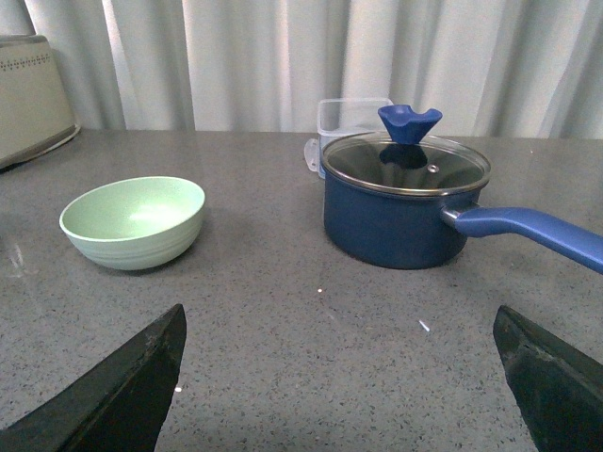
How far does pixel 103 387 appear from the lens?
0.225 feet

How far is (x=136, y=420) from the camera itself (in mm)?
76

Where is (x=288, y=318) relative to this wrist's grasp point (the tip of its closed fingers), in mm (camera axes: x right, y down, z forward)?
(-19, 51, 215)

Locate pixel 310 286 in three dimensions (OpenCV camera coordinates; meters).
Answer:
(0.008, 0.053, 0.352)

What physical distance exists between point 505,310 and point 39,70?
821mm

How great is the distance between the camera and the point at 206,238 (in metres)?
0.423

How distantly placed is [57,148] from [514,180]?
79.6 cm

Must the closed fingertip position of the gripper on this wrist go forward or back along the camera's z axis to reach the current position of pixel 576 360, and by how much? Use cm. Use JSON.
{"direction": "back", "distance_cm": 2.4}

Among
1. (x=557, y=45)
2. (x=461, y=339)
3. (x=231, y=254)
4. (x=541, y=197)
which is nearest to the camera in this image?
(x=461, y=339)

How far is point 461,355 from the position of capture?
0.282m

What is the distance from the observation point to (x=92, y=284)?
35.3 centimetres

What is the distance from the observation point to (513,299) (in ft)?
1.099

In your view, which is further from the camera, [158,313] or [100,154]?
[100,154]

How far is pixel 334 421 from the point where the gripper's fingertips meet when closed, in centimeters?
16.9

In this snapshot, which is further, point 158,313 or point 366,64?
point 366,64

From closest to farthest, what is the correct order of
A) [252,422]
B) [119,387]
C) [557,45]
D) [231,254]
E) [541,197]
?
[119,387]
[252,422]
[231,254]
[541,197]
[557,45]

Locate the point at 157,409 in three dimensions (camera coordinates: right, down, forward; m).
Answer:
(-0.033, 0.041, 0.084)

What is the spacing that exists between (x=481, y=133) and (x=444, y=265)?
503 millimetres

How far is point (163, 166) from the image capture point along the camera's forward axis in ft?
2.032

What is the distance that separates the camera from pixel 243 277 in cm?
36.4

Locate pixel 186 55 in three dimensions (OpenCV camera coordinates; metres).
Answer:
(-0.227, -0.345, 0.731)

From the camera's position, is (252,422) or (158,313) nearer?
(252,422)

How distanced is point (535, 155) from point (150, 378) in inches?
29.46

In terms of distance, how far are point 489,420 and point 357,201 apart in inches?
7.82

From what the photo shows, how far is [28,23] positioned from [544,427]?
951mm

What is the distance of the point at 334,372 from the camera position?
26.9cm

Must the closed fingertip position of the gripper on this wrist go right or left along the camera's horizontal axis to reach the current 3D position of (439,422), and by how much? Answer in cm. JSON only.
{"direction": "right", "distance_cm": 7.9}
